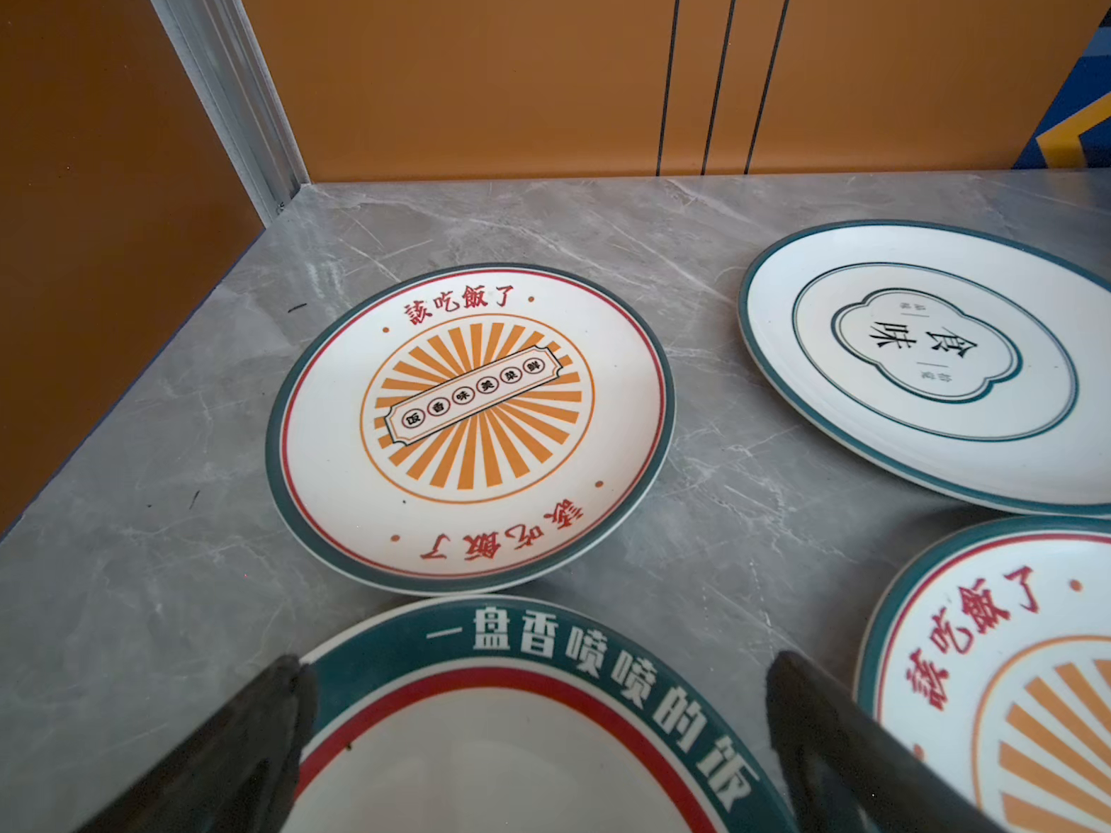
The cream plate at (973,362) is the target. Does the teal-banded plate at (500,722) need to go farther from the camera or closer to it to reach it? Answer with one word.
farther
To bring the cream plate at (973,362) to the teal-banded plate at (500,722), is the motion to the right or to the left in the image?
left
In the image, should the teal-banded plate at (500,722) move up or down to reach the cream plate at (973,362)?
up
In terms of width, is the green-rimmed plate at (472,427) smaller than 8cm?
no
